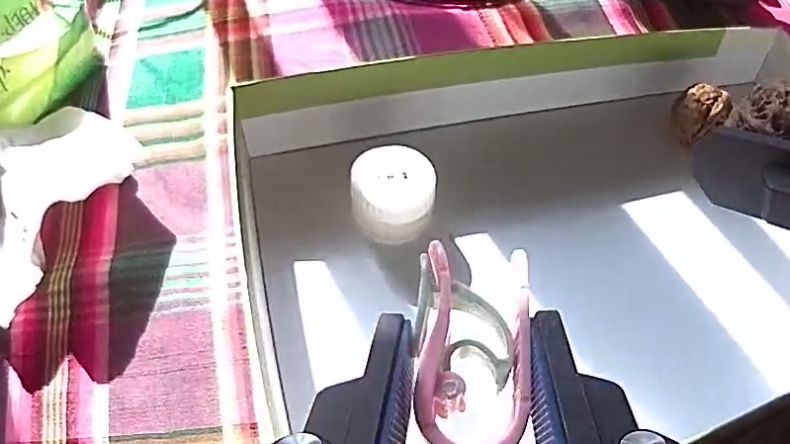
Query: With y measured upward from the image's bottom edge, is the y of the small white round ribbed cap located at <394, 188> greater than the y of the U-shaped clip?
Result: yes
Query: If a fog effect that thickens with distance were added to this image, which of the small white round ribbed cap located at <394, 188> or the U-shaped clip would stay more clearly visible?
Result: the U-shaped clip
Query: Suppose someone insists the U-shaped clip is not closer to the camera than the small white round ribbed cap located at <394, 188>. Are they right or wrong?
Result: wrong
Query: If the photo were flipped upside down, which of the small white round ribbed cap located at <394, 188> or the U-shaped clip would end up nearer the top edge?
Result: the U-shaped clip
